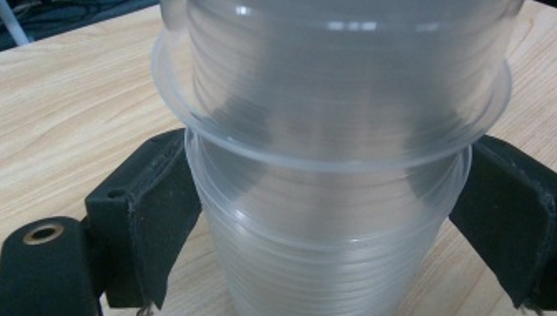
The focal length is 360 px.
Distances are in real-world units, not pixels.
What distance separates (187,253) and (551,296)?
0.141m

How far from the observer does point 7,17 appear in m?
1.279

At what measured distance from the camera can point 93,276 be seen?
0.063m

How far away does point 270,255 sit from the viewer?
0.081 metres

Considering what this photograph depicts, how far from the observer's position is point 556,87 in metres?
0.251

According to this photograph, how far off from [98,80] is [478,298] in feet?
0.901

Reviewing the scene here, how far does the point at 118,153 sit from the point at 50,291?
0.578ft

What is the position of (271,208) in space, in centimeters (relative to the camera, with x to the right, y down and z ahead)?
(-0.1, 1.0, 7.4)

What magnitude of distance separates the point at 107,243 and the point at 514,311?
0.526 ft

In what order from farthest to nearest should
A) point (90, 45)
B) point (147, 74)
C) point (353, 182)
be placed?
point (90, 45) > point (147, 74) > point (353, 182)

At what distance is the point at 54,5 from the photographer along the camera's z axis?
1694mm

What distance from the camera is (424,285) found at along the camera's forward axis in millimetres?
158

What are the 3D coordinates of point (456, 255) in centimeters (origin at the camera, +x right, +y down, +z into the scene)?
(8.3, 4.5, 16.7)

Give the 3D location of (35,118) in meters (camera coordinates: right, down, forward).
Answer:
(-0.161, -0.026, 0.241)

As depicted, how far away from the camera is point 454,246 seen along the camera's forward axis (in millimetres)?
170

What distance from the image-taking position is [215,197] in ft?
0.271

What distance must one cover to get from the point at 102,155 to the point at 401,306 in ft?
0.595

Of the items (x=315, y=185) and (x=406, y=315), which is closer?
(x=315, y=185)

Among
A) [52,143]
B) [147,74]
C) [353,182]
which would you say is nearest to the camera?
[353,182]

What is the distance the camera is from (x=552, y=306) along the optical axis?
0.250ft

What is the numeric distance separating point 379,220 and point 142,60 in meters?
0.265

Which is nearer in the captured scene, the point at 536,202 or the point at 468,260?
the point at 536,202

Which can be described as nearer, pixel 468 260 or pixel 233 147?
pixel 233 147
